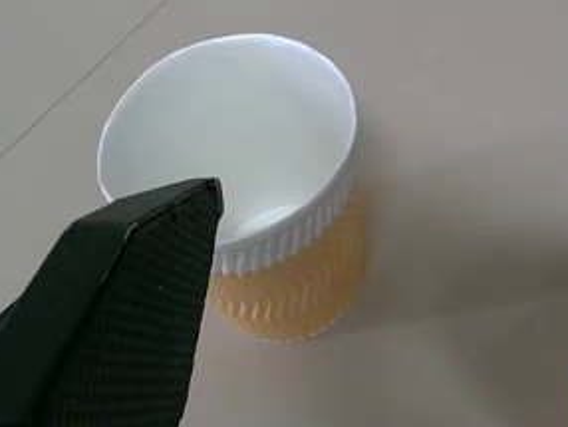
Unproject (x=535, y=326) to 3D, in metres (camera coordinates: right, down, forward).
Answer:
(0.084, 0.038, 0.257)

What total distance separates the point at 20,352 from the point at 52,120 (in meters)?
0.314

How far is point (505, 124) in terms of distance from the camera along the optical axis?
0.993 ft

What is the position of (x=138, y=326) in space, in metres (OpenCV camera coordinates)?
(-0.014, 0.011, 0.079)

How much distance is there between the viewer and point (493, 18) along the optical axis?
0.333 meters

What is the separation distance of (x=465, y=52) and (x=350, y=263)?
12.8 centimetres

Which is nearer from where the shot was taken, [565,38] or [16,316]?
[16,316]

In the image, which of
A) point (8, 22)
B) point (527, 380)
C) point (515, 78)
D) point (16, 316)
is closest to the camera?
point (16, 316)

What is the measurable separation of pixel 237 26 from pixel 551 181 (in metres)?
0.166

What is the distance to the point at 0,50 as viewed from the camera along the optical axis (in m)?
0.399

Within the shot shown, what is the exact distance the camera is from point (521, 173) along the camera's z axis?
0.947 feet

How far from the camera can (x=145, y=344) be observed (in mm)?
81

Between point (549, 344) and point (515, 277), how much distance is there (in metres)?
0.027

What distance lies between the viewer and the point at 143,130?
0.241 metres

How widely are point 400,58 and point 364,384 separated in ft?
0.476

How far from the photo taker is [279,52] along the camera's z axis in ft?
0.758

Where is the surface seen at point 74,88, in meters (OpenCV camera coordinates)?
(-0.095, -0.058, 0.373)

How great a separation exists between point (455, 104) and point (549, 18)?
2.41 inches

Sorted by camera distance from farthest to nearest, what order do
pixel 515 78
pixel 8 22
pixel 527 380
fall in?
pixel 8 22
pixel 515 78
pixel 527 380

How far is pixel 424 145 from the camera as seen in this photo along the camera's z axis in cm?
30.8

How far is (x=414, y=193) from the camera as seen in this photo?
11.71 inches

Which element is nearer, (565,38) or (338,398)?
(338,398)
